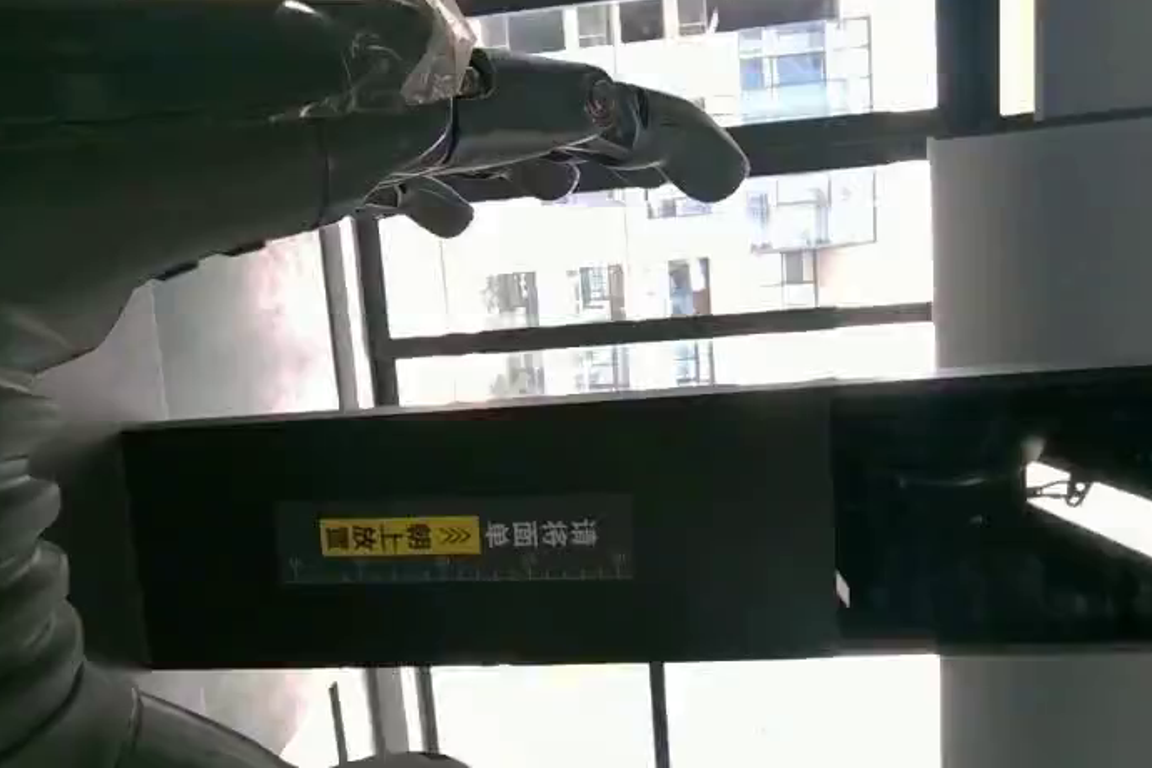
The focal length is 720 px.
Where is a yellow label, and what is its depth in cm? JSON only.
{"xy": [354, 538], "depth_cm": 39.7}
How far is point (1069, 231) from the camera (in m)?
1.825
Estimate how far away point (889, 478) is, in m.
0.356
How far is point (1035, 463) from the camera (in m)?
0.346
